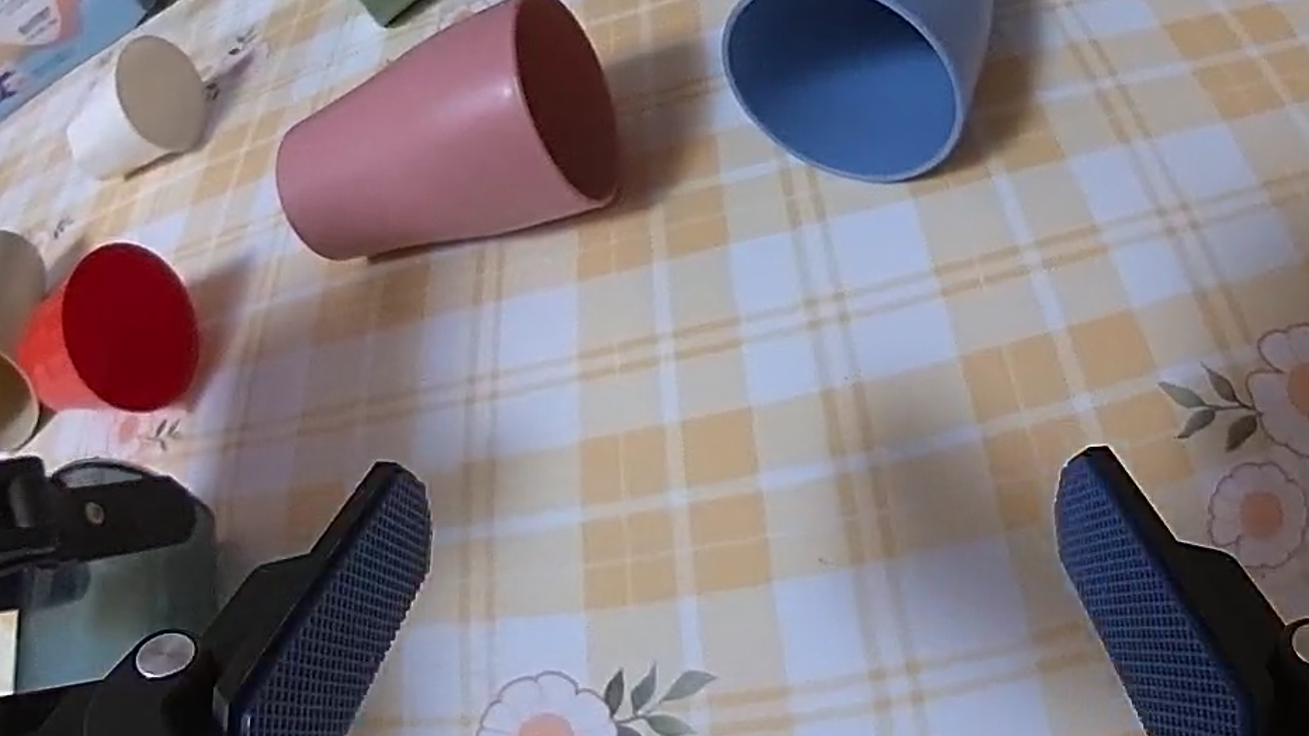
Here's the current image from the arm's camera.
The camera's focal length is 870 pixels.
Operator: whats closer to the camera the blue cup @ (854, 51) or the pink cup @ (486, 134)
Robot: The nearer one is the pink cup.
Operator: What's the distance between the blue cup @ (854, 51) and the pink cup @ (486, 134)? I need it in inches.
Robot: roughly 5 inches
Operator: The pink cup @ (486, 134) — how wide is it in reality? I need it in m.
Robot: Best guess: 0.06 metres.
